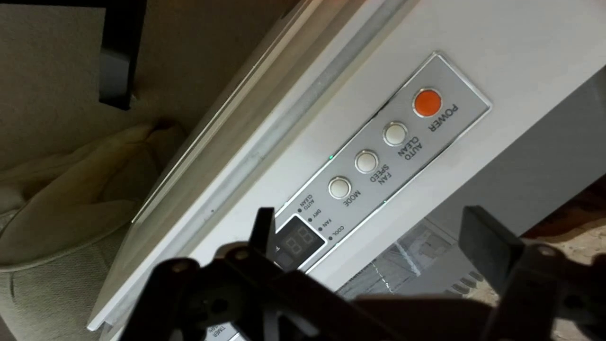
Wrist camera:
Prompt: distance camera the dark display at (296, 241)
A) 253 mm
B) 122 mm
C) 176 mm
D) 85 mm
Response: A) 253 mm

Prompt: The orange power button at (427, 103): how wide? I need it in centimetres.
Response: 1.7 cm

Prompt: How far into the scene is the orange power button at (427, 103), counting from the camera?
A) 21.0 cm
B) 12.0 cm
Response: A) 21.0 cm

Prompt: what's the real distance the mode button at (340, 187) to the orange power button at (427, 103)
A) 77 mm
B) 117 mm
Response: A) 77 mm

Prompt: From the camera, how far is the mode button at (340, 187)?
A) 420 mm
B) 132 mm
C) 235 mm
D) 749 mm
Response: C) 235 mm

